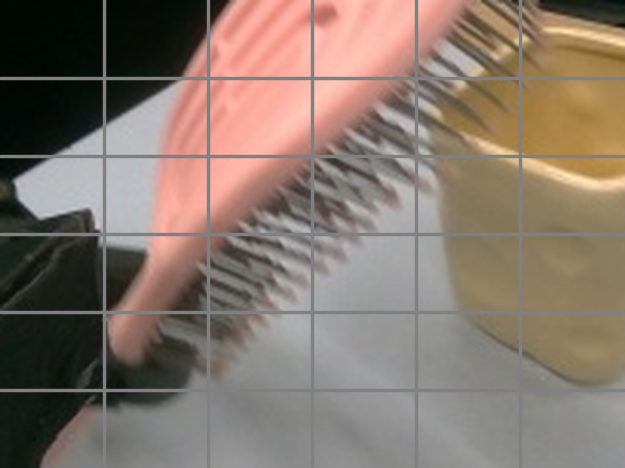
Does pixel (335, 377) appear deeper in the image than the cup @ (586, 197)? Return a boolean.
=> True
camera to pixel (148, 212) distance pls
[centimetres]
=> Approx. 42.2 cm
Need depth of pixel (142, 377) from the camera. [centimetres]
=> Approx. 17.3 cm
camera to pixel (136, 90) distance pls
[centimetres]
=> Approx. 124.8 cm
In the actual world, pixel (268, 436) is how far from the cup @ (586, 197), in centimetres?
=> Approx. 16.7 cm
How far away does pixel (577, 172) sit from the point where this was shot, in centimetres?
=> Approx. 29.3 cm
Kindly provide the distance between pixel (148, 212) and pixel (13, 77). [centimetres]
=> Approx. 81.9 cm
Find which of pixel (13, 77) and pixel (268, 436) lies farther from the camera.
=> Pixel (13, 77)
